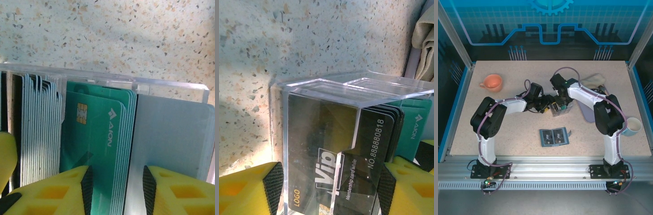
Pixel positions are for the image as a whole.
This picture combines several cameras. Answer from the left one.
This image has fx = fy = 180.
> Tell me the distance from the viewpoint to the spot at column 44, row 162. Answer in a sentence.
I'd estimate 0.082 m.
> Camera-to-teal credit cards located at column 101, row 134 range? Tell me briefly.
About 0.085 m.
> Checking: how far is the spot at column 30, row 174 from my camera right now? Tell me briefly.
Estimated at 0.081 m.
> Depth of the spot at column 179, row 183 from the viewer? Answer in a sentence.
It's about 0.069 m away.
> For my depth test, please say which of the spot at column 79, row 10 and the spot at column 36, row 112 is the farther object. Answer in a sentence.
The spot at column 79, row 10, it's more distant.
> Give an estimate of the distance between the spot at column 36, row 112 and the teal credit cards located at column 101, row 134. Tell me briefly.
Best guess: 0.031 m.
